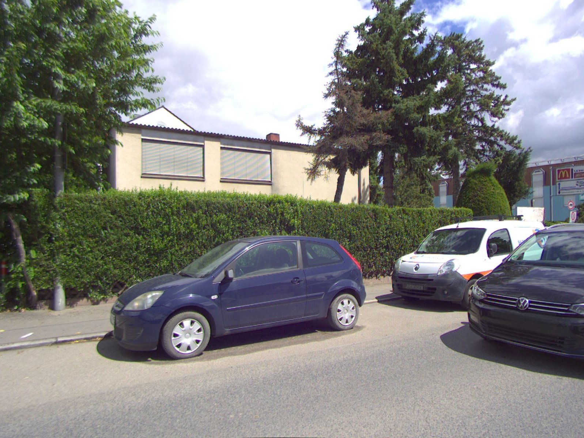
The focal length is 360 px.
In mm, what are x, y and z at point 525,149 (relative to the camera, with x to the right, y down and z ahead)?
(11449, -3290, 17840)

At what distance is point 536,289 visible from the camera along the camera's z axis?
469 centimetres

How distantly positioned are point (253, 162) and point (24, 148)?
1265 cm

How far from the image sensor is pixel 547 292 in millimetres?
4527

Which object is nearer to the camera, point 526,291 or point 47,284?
point 526,291

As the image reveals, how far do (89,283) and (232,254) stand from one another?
3.95m

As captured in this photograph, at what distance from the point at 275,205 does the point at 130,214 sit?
10.9 ft

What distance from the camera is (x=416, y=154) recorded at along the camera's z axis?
13283mm

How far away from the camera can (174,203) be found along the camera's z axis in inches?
303

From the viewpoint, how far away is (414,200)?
1624 inches

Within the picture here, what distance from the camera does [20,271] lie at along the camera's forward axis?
20.8ft

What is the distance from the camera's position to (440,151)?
1477 centimetres

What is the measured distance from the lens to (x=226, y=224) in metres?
8.29

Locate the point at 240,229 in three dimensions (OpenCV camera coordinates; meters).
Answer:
(-1.21, 0.25, 8.49)

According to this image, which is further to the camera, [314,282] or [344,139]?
[344,139]

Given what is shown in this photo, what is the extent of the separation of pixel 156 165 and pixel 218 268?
13.6m

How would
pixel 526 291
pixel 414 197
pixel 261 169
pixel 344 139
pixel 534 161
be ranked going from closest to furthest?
pixel 526 291, pixel 344 139, pixel 261 169, pixel 414 197, pixel 534 161

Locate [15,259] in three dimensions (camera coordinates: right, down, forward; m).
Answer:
(-5.06, 0.71, 6.49)

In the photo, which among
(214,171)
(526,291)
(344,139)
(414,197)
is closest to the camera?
(526,291)

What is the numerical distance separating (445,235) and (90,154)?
8.44m

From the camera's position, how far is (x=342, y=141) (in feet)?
36.1

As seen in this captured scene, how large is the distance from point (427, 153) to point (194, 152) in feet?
35.2

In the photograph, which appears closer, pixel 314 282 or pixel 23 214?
pixel 314 282
